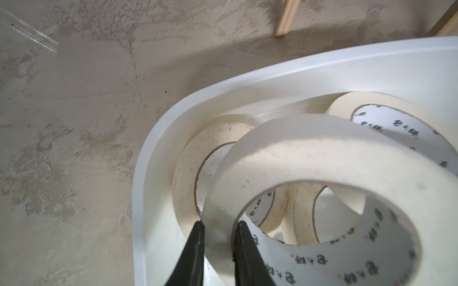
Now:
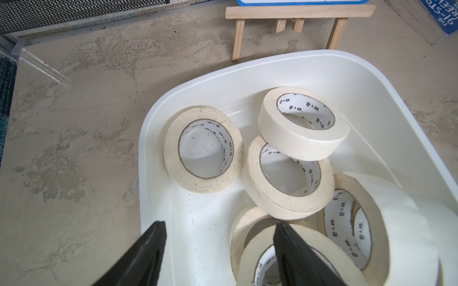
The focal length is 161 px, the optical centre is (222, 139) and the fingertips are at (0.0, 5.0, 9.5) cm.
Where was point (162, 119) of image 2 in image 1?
[172, 140]
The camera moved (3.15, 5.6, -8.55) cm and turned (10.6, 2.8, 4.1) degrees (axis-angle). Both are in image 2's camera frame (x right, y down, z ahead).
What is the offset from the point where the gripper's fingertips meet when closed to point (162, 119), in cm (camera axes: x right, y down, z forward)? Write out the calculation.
In image 1: (172, 140)
Lens distortion: small
Corrected for the turn = (172, 140) rotated by (-10.6, -2.8, -4.1) degrees = (163, 174)
Parallax in y = 174 − 119 = 55 px
Pixels from centre = 174 − 139 = 35 px
Depth = (focal length × move down − pixels from centre × move ahead) / parallax = (161 × 5.6 − 35 × (-8.55)) / 55 = (901.6 − (-299.25)) / 55 = 1200.85 / 55 = 21.8 cm
Right of the camera ≈ -8.1 cm
Down from the camera ≈ -2.5 cm
From the fingertips = (right, down, depth) − fingertips = (-8.1, -2.5, 21.8) − (0.0, 5.0, 9.5) = (-8.1, -7.5, 12.3) cm
Is that point where the fingertips would close? no
